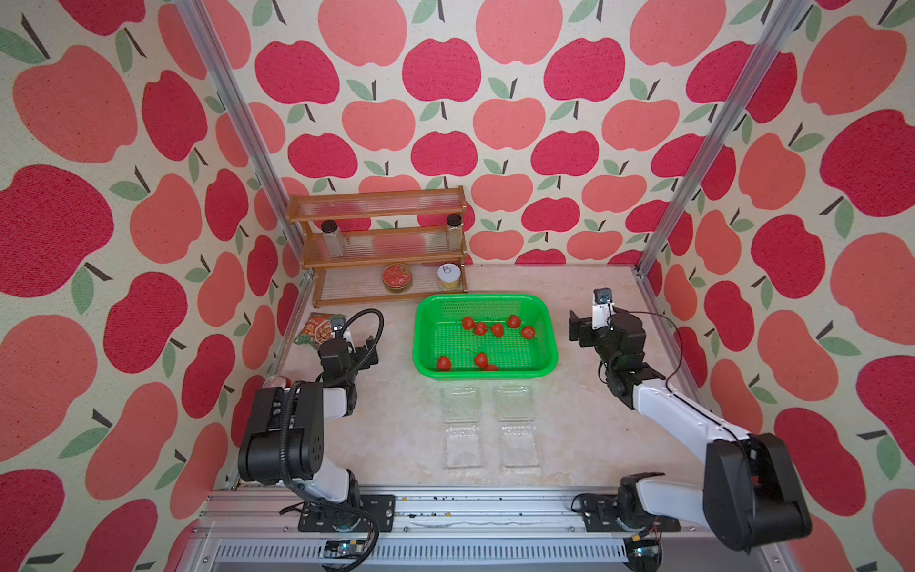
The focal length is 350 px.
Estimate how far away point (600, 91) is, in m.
0.856
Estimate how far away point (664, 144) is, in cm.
94.0
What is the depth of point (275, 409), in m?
0.525
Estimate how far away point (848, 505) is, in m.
0.601
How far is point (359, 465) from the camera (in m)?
0.822
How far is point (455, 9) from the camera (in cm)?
74.0
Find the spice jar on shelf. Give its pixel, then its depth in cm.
(454, 227), 100.2 cm
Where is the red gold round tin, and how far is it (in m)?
(397, 277), 1.138 m
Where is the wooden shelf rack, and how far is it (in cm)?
(360, 247), 116.8 cm
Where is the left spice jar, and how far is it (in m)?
(330, 229), 0.983 m
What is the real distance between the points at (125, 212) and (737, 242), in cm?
124.5
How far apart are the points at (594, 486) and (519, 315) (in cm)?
47.7
